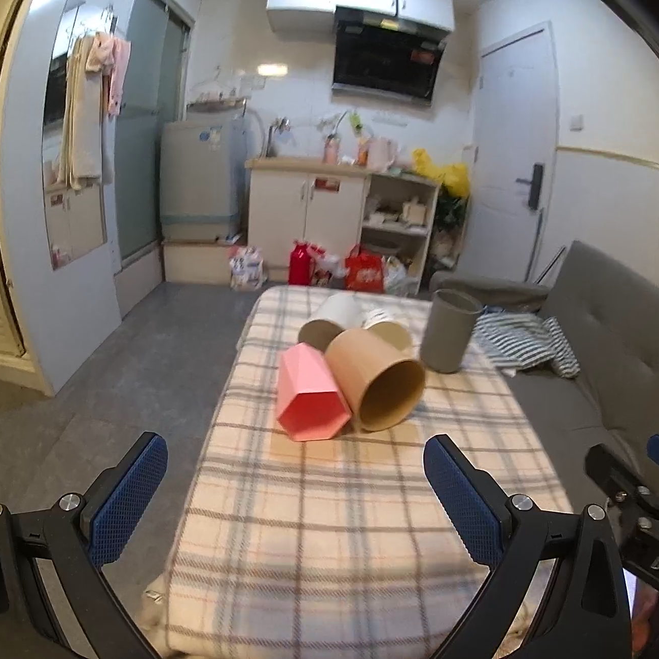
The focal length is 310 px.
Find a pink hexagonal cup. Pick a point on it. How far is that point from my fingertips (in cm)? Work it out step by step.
Where the fingertips would meet: at (294, 428), depth ≈ 13.1 cm
Pink hexagonal cup: at (309, 399), depth ≈ 27.6 cm
Ahead = object depth - fingertip depth = 27.6 - 13.1 = 14.5 cm
Right of the fingertips ≈ 1.3 cm
Down from the fingertips ≈ 1.2 cm
Distance = √(ahead² + right² + down²) = √(14.5² + 1.3² + 1.2²) = 14.6 cm
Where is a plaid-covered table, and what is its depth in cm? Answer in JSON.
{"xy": [358, 506], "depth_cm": 24.0}
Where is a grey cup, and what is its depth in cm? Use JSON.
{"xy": [450, 330], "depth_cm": 37.7}
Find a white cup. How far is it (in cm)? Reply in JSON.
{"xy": [332, 319], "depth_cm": 37.7}
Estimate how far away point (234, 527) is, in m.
0.214
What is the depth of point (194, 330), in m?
1.455
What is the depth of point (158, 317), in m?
1.542
